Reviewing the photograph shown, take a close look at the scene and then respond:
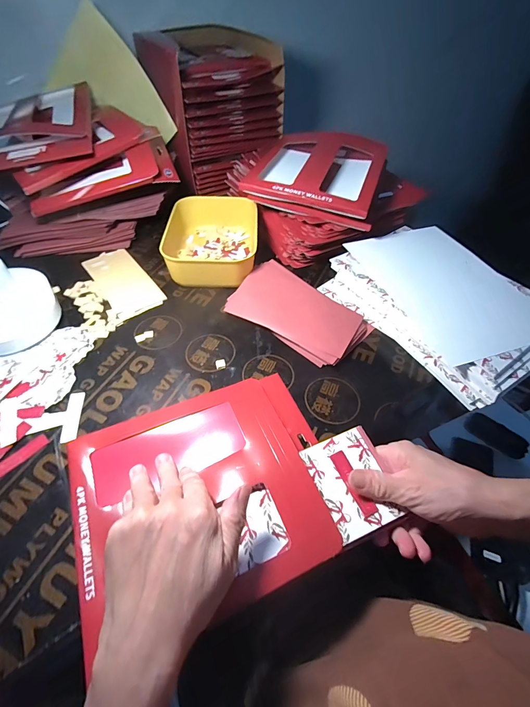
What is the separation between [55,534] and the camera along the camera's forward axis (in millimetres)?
287

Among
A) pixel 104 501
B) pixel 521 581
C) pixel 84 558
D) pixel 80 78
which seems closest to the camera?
pixel 84 558

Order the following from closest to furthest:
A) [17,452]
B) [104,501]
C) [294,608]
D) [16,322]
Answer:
1. [104,501]
2. [17,452]
3. [294,608]
4. [16,322]

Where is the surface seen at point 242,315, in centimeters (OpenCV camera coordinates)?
(-3.2, -5.4, 45.8)

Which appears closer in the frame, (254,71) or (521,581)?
(521,581)

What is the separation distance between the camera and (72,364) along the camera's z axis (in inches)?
16.00

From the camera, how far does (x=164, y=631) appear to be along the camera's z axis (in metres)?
0.201

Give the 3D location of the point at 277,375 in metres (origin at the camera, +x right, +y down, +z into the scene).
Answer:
(0.016, 0.026, 0.401)

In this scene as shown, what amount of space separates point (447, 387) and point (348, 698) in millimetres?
304

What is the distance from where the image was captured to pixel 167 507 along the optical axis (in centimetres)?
24.0

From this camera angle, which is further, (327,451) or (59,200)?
(59,200)

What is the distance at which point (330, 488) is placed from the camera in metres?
0.305

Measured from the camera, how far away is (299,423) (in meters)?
0.359

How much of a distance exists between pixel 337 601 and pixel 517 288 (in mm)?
467

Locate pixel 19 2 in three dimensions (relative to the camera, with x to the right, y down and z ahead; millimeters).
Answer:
(-522, -744, 695)

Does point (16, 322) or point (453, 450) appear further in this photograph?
point (453, 450)

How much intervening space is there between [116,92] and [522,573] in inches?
43.68

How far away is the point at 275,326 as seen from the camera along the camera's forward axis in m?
0.440

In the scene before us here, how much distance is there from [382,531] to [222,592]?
0.150 m

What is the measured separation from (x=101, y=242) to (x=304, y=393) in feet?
1.449

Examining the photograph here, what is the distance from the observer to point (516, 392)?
3.587 ft

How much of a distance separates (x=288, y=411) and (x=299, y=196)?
12.68 inches

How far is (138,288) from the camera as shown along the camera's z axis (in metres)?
0.498
